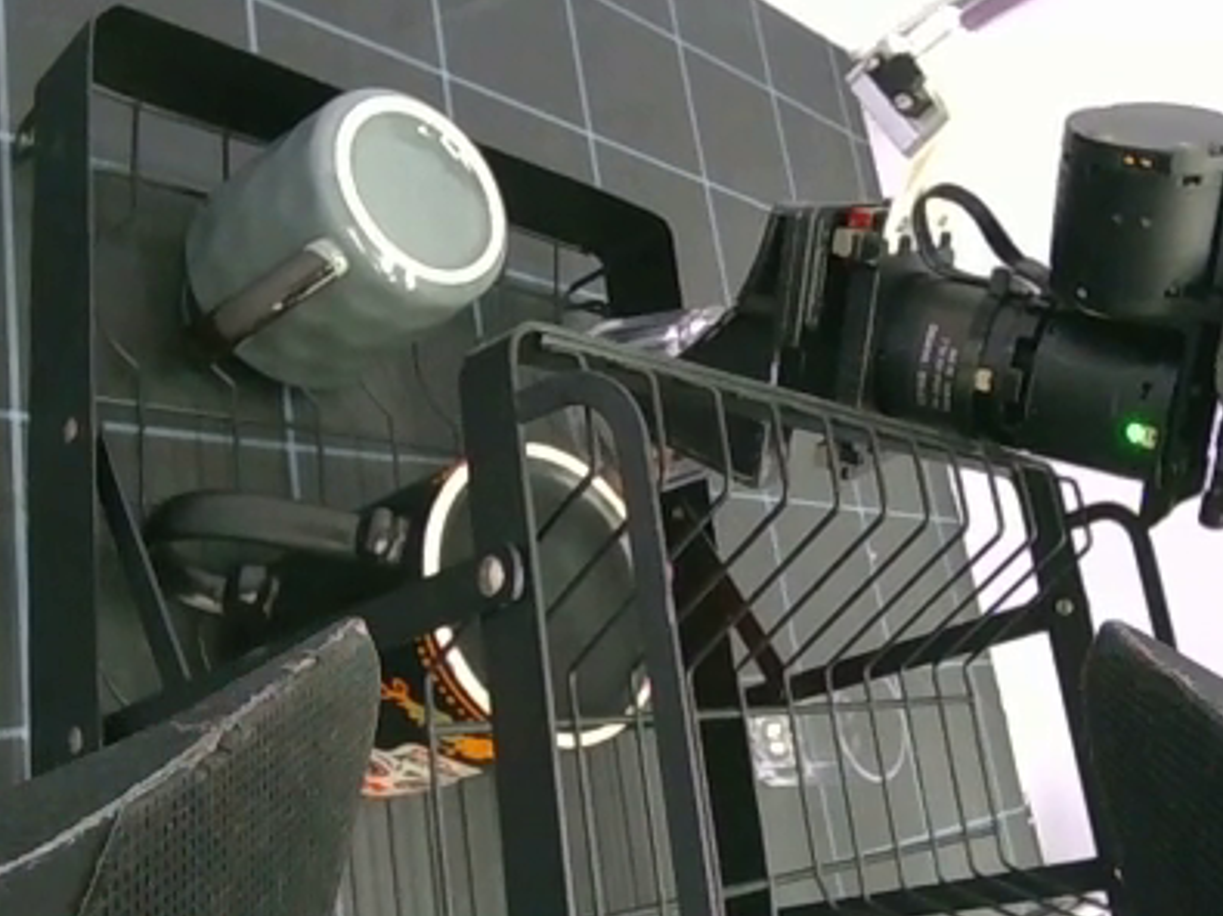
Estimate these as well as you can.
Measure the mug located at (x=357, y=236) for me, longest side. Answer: 12.1 centimetres
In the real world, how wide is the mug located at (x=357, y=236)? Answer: 8.0 centimetres
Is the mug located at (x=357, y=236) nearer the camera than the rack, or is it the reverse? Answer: the mug
